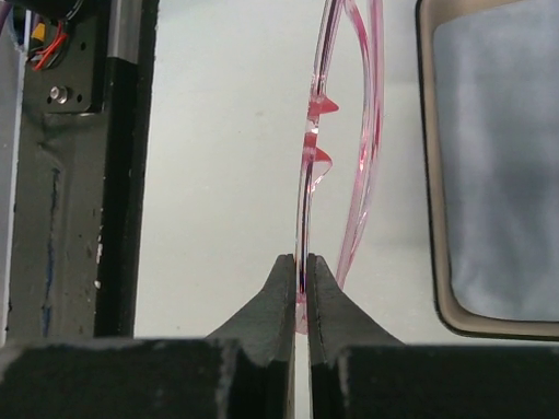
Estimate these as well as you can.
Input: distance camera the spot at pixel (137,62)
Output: Maybe 0.342 m.
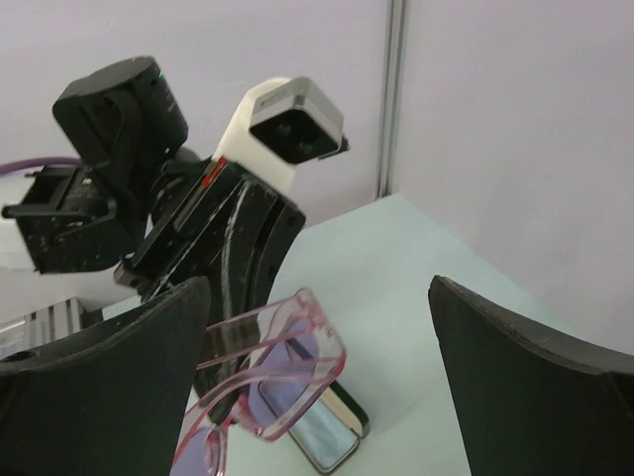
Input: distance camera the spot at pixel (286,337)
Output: Maybe 0.163 m.
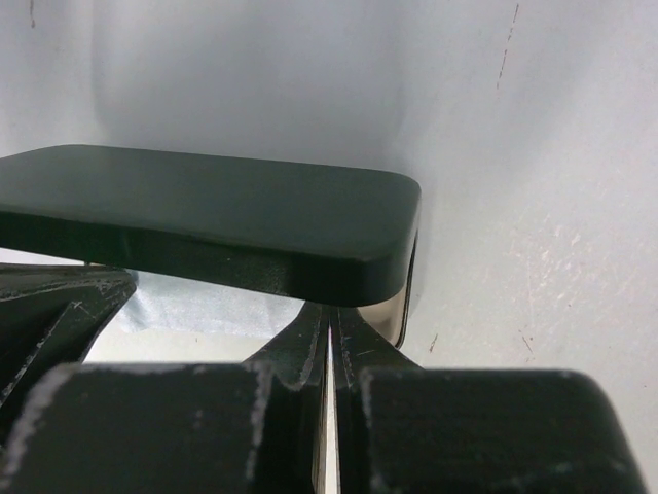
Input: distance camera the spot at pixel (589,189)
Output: Maybe 0.146 m.
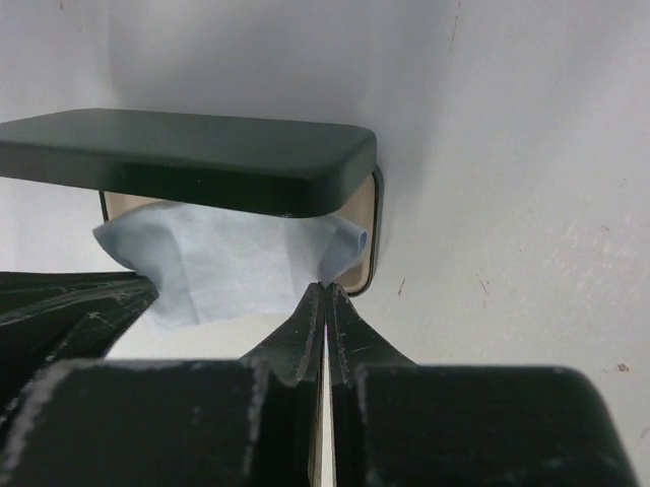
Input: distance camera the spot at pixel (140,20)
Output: Maybe 0.200 m.
